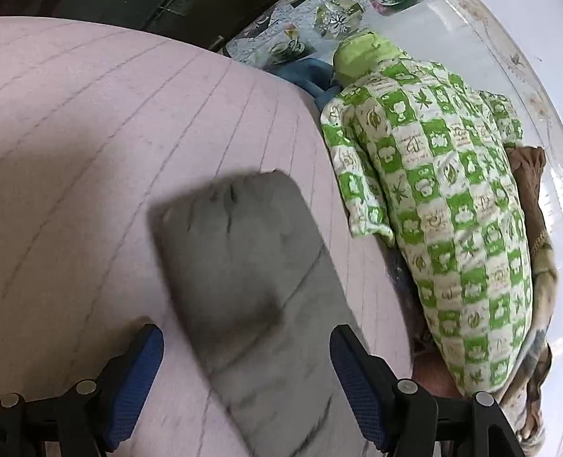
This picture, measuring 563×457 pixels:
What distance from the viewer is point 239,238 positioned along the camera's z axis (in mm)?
145

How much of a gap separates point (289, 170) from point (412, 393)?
0.233 meters

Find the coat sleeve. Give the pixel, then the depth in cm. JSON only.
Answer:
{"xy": [249, 286], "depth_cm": 14.2}

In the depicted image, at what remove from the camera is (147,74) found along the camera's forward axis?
0.582ft

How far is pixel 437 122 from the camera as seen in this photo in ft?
1.025

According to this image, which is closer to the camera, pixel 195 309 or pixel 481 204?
pixel 195 309

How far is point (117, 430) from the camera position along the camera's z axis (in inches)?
2.06

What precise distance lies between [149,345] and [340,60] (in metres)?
0.470

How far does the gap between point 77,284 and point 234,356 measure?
0.079 m

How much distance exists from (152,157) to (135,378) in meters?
0.123

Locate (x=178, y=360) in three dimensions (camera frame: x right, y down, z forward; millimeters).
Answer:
(-46, 60, 115)

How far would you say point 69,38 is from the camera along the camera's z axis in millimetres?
125

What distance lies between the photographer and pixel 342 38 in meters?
0.529

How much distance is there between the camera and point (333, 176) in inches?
13.99

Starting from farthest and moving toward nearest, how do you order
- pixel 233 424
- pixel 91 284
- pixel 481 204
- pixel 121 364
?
pixel 481 204 → pixel 233 424 → pixel 91 284 → pixel 121 364

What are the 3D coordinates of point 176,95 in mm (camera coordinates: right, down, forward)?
(-77, -104, 193)

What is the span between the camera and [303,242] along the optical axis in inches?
7.65

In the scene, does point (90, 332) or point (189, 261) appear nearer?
point (90, 332)
